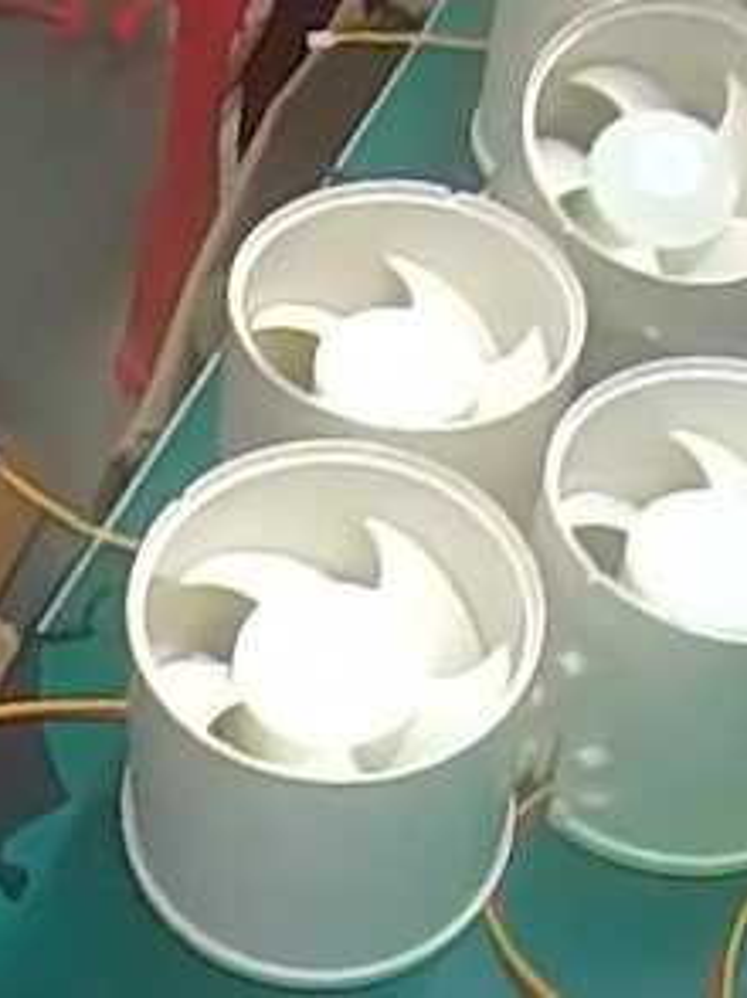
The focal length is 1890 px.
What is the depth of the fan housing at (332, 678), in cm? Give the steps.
Edges: (332, 437), (332, 987)
Real size: about 7.4 cm
Apparent size = 987 - 437 = 550 px
Depth = focal length * real size / apparent size = 1890 * 7.4 / 550 = 25.4 cm
